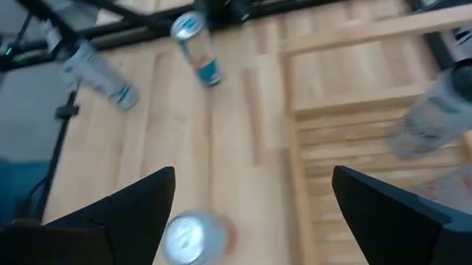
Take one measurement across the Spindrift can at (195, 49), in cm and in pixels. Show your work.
Actual size ~ 4.7 cm
Edge pixels: (183, 53), (211, 45)
Size in pixels = sqrt((211 - 183)**2 + (53 - 45)**2) = 29 px
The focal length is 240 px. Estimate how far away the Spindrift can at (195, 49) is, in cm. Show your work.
Distance = focal length * actual size / size in pixels = 240 * 4.7 / 29 = 38.9 cm
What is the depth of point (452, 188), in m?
0.242
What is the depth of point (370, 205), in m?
0.081
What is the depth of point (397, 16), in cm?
45.5
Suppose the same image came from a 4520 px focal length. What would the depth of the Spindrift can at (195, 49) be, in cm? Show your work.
Distance = focal length * actual size / size in pixels = 4520 * 4.7 / 29 = 732.6 cm
